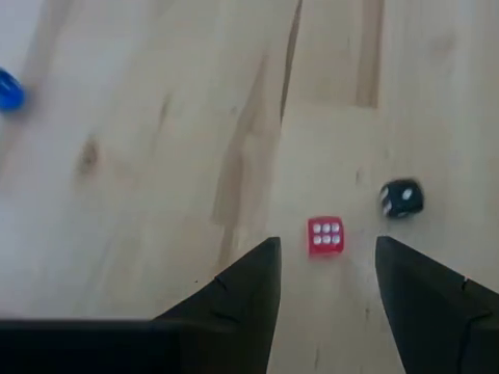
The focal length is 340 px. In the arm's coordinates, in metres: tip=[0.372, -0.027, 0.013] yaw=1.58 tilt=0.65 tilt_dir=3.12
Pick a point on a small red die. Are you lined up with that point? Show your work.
Small red die: pixel (323, 226)
Where the gripper would land if it went straight down: (324, 256)
Gap right in the picture ≈ 0.000 m
Gap up in the picture ≈ 0.012 m
Picture right, in the arm's axes = (cos(yaw), sin(yaw)) = (cos(1.58), sin(1.58)) = (-0.009, 1.000)
Picture up, in the arm's axes = (-sin(yaw), cos(yaw)) = (-1.000, -0.009)
Move = gap right * picture right + gap up * picture up = 0.000 * (-0.009, 1.000) + 0.012 * (-1.000, -0.009) = (-0.012, 0.000) m
Target = tip + move = (0.372, -0.027) + (-0.012, 0.000) = (0.360, -0.027) m
Distance to move = sqrt((-0.012)^2 + 0.000^2) = 0.012 m
Lined up (within 0.02 m)? 0.012 < 0.02, so yes
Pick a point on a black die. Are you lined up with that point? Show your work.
Black die: pixel (402, 195)
Where the gripper would land if it went straight down: (324, 256)
Gap right in the picture ≈ 0.031 m
Gap up in the picture ≈ 0.023 m
Picture right, in the arm's axes = (cos(yaw), sin(yaw)) = (cos(1.58), sin(1.58)) = (-0.009, 1.000)
Picture up, in the arm's axes = (-sin(yaw), cos(yaw)) = (-1.000, -0.009)
Move = gap right * picture right + gap up * picture up = 0.031 * (-0.009, 1.000) + 0.023 * (-1.000, -0.009) = (-0.023, 0.031) m
Target = tip + move = (0.372, -0.027) + (-0.023, 0.031) = (0.349, 0.004) m
Distance to move = sqrt((-0.023)^2 + 0.031^2) = 0.039 m
Lined up (within 0.02 m)? 0.039 >= 0.02, so no
